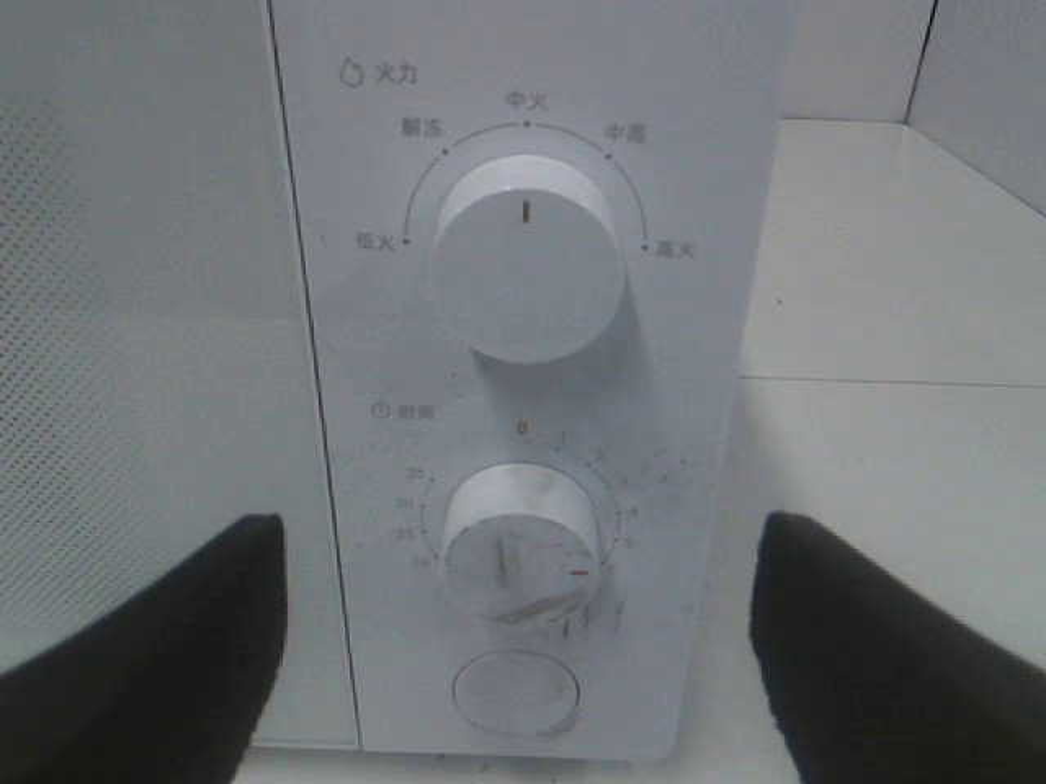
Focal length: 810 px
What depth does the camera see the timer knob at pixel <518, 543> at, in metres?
Looks like 0.183 metres.
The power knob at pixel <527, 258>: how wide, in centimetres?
The power knob at pixel <527, 258>: about 3.5 centimetres.
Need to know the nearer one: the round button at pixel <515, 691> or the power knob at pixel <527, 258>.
The power knob is nearer.
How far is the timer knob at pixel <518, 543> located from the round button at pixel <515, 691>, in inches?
Estimated: 2.8 inches.
